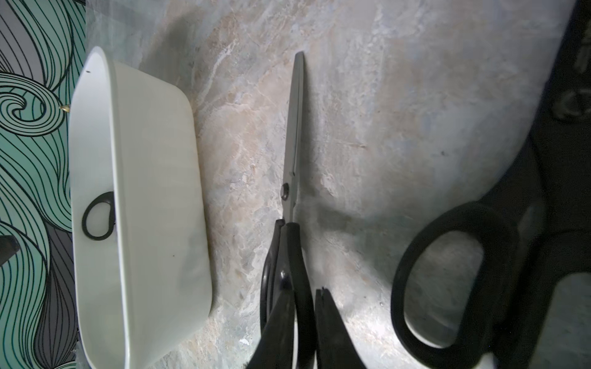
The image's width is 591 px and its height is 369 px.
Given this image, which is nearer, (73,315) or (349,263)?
(349,263)

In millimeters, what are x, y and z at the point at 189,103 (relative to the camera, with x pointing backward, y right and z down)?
(-199, -107, -71)

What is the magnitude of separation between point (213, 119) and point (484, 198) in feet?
0.628

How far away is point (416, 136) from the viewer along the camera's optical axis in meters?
0.094

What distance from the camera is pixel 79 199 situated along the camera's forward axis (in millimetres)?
238

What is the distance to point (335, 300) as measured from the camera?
0.118 m

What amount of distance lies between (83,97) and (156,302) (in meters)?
0.204

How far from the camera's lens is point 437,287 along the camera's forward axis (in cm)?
9.0

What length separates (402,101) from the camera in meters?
0.097

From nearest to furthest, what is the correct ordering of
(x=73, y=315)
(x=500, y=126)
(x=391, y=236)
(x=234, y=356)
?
(x=500, y=126), (x=391, y=236), (x=234, y=356), (x=73, y=315)

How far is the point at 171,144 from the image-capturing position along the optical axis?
0.172 metres

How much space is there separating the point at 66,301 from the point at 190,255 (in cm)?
64.9

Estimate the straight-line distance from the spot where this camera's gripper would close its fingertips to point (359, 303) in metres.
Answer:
0.036

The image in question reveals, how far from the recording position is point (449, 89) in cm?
8.6

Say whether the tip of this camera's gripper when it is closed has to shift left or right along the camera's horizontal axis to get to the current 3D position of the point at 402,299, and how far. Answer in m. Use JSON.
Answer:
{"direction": "right", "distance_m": 0.044}

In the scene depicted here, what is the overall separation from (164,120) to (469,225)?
0.208 metres

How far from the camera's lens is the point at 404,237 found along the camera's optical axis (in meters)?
0.097

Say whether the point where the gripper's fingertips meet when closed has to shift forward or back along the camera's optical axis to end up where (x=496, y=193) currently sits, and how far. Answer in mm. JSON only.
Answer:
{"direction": "back", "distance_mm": 20}

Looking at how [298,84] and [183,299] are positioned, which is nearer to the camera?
[298,84]

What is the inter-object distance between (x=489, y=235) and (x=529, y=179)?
21 millimetres

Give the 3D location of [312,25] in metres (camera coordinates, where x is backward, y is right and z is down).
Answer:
(-0.124, 0.007, -0.087)

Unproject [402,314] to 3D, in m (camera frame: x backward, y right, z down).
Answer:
(-0.091, 0.045, 0.054)

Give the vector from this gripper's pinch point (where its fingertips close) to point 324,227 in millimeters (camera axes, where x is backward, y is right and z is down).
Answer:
(-26, 14, -26)

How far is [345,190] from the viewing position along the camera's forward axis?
0.373ft

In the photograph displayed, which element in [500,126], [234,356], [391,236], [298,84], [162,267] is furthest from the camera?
[234,356]

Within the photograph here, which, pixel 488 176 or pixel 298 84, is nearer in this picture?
pixel 488 176

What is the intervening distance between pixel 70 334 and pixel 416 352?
2.767 feet
